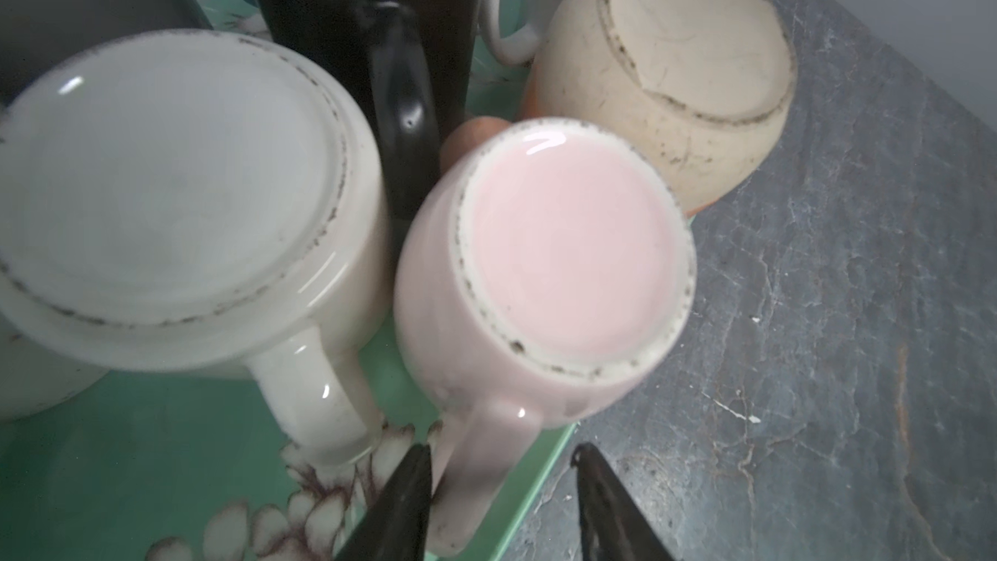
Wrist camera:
(1) if the hand moves 3 centimetres straight ahead, does it still fall short of the mint-green flowered tray located at column 91, row 485
Answer yes or no.
Solution: no
(2) Where is the mint-green flowered tray located at column 91, row 485 left-right relative to the gripper fingers, and how far?
Solution: Just about 13.9 centimetres to the left.
(3) From the tips of the fingers, how far is it to the pink mug located at column 569, row 249?
Solution: I estimate 5.6 centimetres.
